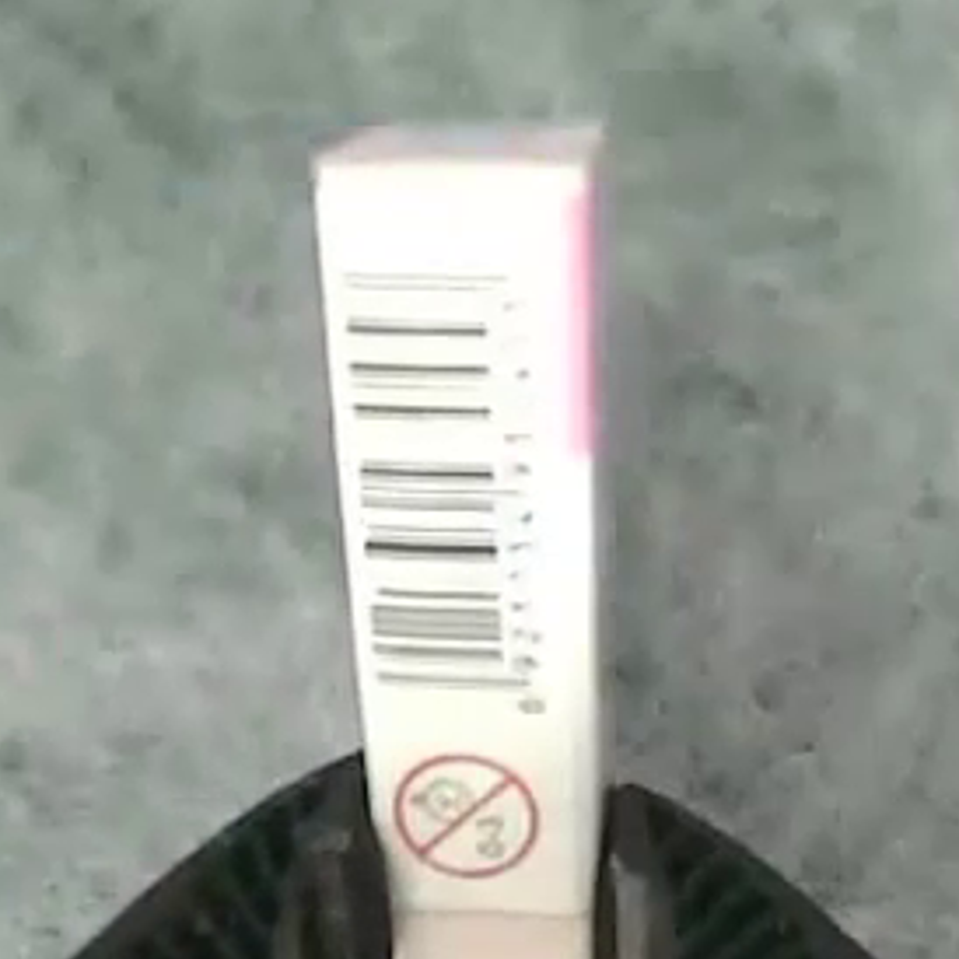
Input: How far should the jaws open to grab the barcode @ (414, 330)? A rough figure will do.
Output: around 1 centimetre
